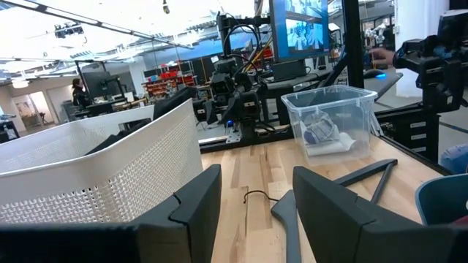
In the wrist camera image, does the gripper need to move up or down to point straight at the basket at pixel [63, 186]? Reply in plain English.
Nudge it down.

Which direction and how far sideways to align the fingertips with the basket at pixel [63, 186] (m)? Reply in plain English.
Roughly 0.140 m left for the basket at pixel [63, 186].

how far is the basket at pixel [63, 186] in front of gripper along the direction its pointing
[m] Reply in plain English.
About 0.055 m.

